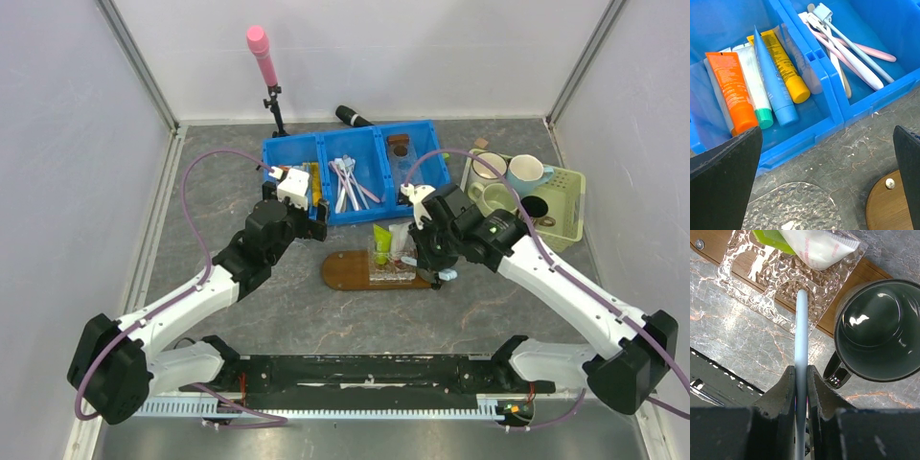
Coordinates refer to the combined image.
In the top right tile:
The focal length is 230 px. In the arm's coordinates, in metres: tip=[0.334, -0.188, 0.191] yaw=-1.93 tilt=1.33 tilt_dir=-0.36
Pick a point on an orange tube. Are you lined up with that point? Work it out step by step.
Orange tube: at (732, 90)
Spot straight below the gripper: (831, 174)
Error right in the image ≈ -0.128 m
Error up in the image ≈ 0.098 m
Image right, in the arm's axes = (cos(yaw), sin(yaw)) = (cos(-1.93), sin(-1.93)) = (-0.352, -0.936)
Image up, in the arm's axes = (-sin(yaw), cos(yaw)) = (0.936, -0.352)
Move = error right × image right + error up × image up = -0.128 × (-0.352, -0.936) + 0.098 × (0.936, -0.352) = (0.137, 0.085) m
Goal = tip + move = (0.334, -0.188) + (0.137, 0.085) = (0.471, -0.103) m
Length of the move = √(0.137² + 0.085²) = 0.161 m
Lined up (within 0.02 m)? 0.161 ≥ 0.02, so no
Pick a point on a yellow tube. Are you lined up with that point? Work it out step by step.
Yellow tube: at (785, 66)
Spot straight below the gripper: (831, 174)
Error right in the image ≈ -0.067 m
Error up in the image ≈ 0.150 m
Image right, in the arm's axes = (cos(yaw), sin(yaw)) = (cos(-1.93), sin(-1.93)) = (-0.352, -0.936)
Image up, in the arm's axes = (-sin(yaw), cos(yaw)) = (0.936, -0.352)
Move = error right × image right + error up × image up = -0.067 × (-0.352, -0.936) + 0.150 × (0.936, -0.352) = (0.164, 0.010) m
Goal = tip + move = (0.334, -0.188) + (0.164, 0.010) = (0.498, -0.178) m
Length of the move = √(0.164² + 0.010²) = 0.164 m
Lined up (within 0.02 m)? 0.164 ≥ 0.02, so no
